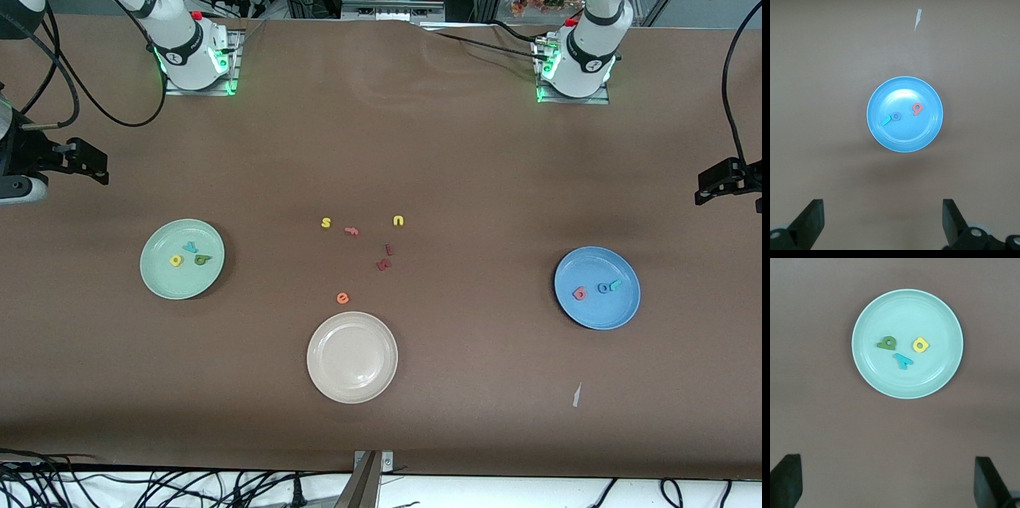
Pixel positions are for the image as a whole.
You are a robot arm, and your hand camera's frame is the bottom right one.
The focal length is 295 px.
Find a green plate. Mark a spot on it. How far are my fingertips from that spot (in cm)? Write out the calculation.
Where the fingertips would meet: at (890, 462), depth ≈ 16.4 cm
Green plate: at (885, 382), depth ≈ 55.6 cm
Ahead = object depth − fingertip depth = 55.6 − 16.4 = 39.2 cm
Right of the fingertips ≈ -3.6 cm
Down from the fingertips ≈ -1.0 cm
Total distance = √(ahead² + right² + down²) = √(39.2² + (-3.6)² + (-1.0)²) = 39.4 cm
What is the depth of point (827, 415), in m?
0.581
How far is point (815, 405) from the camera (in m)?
0.577
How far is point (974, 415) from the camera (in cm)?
57.4
